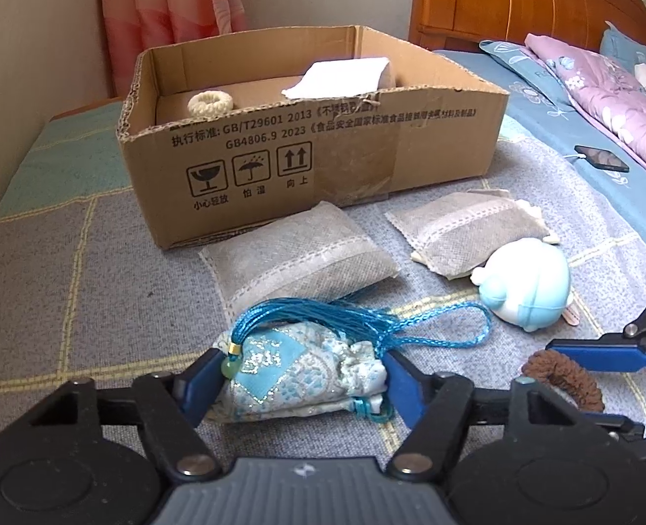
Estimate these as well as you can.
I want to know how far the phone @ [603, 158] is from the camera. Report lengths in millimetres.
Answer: 618 millimetres
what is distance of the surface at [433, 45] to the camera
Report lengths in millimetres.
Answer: 1058 millimetres
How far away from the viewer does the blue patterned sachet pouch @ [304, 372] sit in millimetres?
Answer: 137 millimetres
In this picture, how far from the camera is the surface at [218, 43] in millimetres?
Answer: 340 millimetres
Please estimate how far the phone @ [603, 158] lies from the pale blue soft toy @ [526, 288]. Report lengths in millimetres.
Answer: 736 millimetres
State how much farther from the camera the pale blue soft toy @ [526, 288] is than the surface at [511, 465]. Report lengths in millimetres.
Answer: 106 millimetres
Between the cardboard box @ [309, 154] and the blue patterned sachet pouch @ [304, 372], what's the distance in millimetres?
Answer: 121 millimetres
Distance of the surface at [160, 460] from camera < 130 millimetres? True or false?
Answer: True
